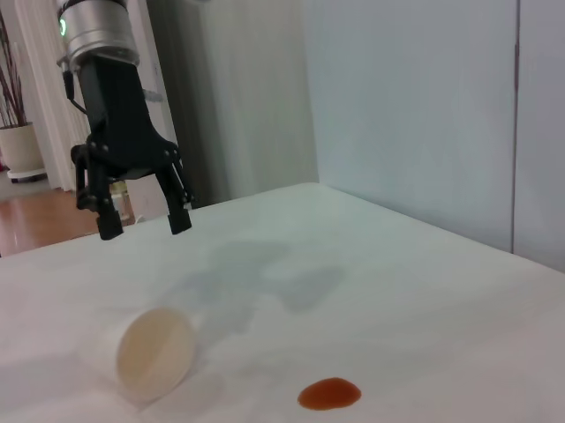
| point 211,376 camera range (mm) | 458 |
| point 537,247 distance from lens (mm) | 614 |
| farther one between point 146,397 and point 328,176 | point 328,176 |
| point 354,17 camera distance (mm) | 794 |
